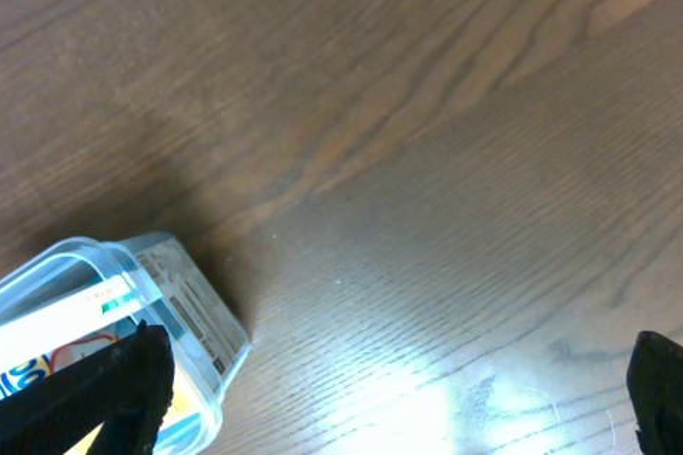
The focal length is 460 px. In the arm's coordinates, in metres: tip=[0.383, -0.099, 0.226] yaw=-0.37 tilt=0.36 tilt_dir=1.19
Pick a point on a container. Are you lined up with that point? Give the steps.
Container: at (139, 274)
Where the gripper would land: (399, 223)
Error right in the picture ≈ -0.150 m
Error up in the picture ≈ -0.023 m
Picture right, in the arm's axes = (cos(yaw), sin(yaw)) = (cos(-0.37), sin(-0.37)) = (0.932, -0.362)
Picture up, in the arm's axes = (-sin(yaw), cos(yaw)) = (0.362, 0.932)
Move = error right × picture right + error up × picture up = -0.150 × (0.932, -0.362) + (-0.023) × (0.362, 0.932) = (-0.148, 0.033) m
Target = tip + move = (0.383, -0.099) + (-0.148, 0.033) = (0.235, -0.066) m
Length of the move = √((-0.148)² + 0.033²) = 0.152 m
Lined up (within 0.02 m)? 0.152 ≥ 0.02, so no
